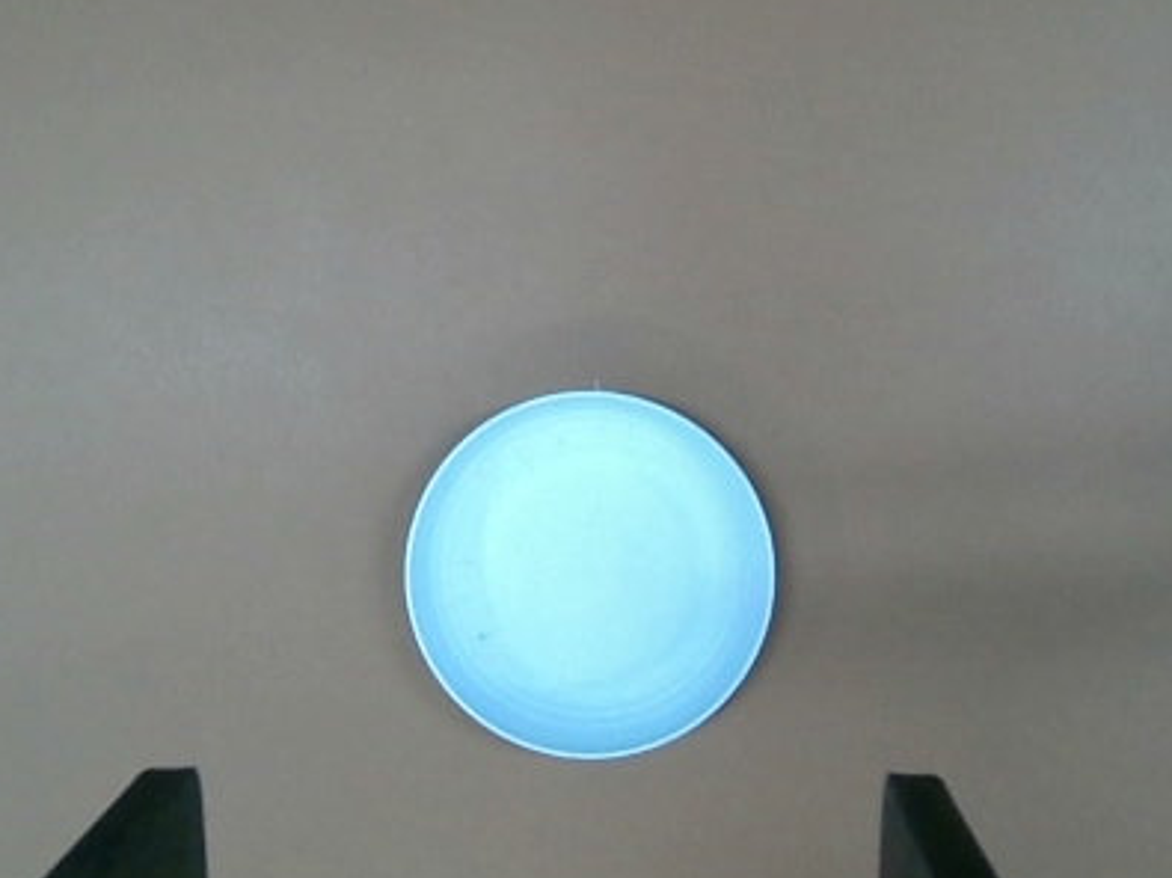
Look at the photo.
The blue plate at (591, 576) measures 200 mm across.
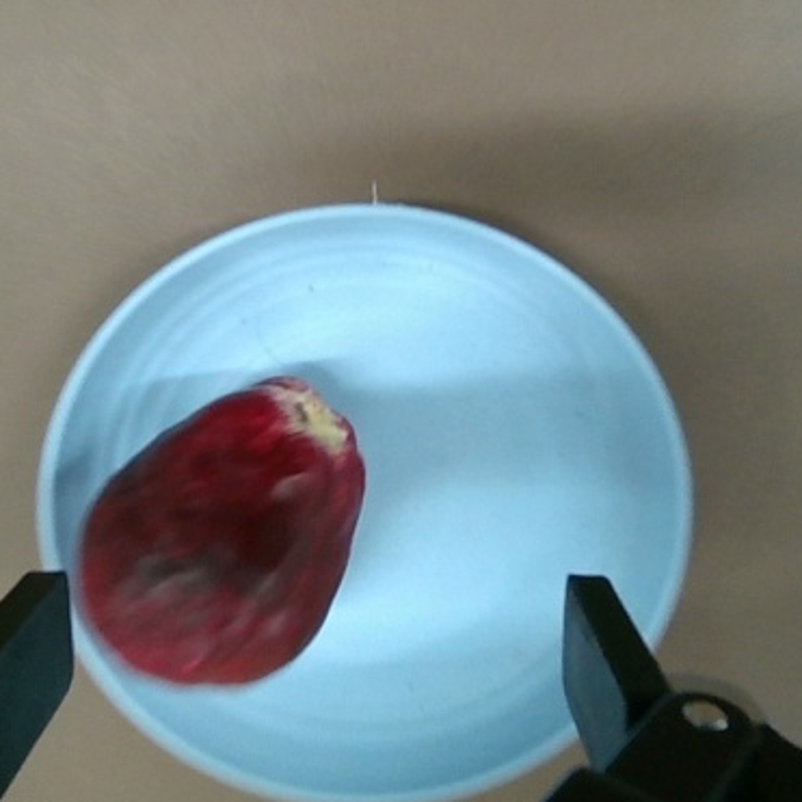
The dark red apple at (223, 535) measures 83 mm across.
